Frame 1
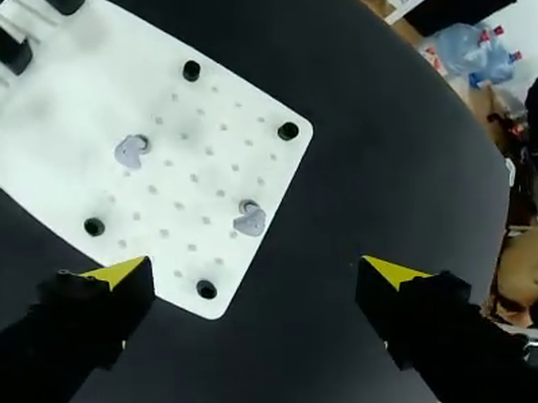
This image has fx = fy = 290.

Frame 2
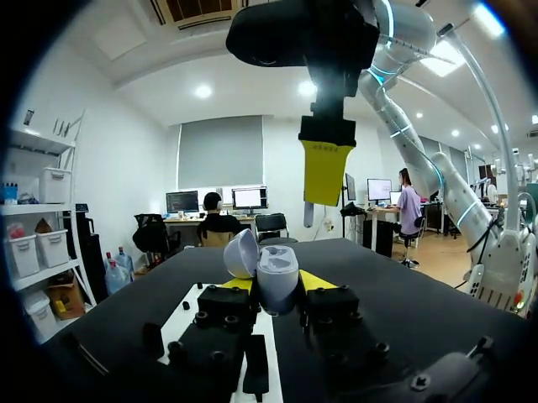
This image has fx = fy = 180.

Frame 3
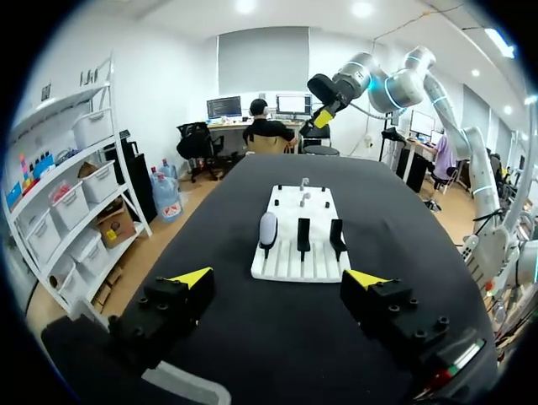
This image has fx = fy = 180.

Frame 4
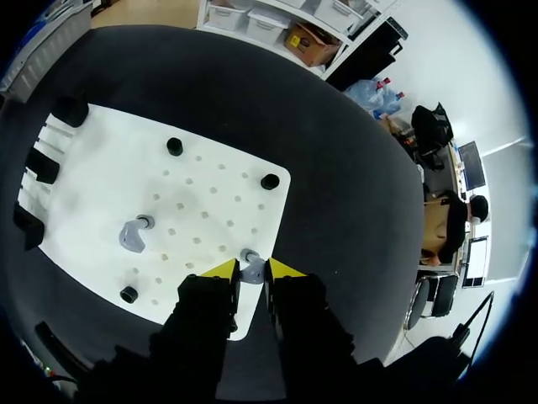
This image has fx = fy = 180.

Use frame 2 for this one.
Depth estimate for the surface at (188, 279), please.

approx. 361 mm

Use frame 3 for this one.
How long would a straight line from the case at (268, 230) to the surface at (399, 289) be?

approx. 236 mm

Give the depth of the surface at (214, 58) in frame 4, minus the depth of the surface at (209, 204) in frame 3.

-274 mm

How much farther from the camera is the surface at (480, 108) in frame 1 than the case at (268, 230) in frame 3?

1259 mm

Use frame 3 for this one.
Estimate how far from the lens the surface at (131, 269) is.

approx. 1038 mm

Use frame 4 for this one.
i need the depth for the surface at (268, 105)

approx. 171 mm

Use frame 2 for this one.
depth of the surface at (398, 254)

approx. 2186 mm

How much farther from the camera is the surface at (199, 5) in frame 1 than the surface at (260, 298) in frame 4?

53 mm

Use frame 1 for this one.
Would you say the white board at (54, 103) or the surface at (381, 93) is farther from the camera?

the surface at (381, 93)

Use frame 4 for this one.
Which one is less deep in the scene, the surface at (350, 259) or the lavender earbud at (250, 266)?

the lavender earbud at (250, 266)

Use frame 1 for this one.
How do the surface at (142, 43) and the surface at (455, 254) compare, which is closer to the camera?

the surface at (142, 43)

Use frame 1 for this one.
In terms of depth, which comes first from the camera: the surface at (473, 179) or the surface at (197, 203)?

the surface at (197, 203)

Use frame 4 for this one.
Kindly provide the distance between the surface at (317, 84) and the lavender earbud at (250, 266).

approx. 244 mm

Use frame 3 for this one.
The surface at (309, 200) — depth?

approx. 440 mm

